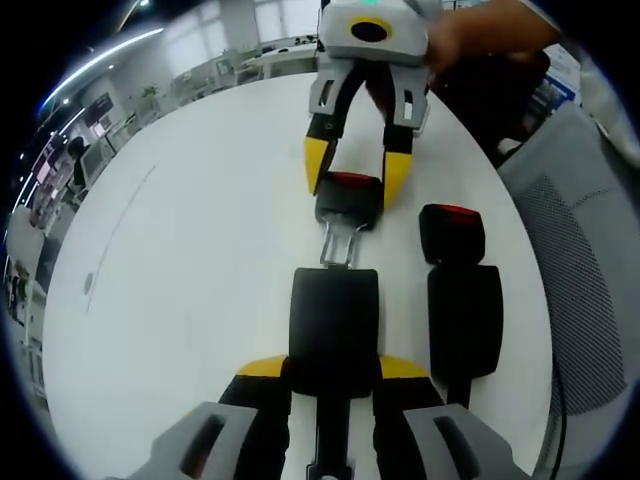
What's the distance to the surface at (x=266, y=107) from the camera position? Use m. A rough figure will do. 0.30 m
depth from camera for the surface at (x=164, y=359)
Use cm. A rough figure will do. 12 cm
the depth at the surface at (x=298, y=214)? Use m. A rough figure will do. 0.18 m
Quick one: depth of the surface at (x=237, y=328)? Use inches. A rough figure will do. 5 in
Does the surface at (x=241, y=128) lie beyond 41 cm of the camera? no
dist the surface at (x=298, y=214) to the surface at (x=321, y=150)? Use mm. 57 mm
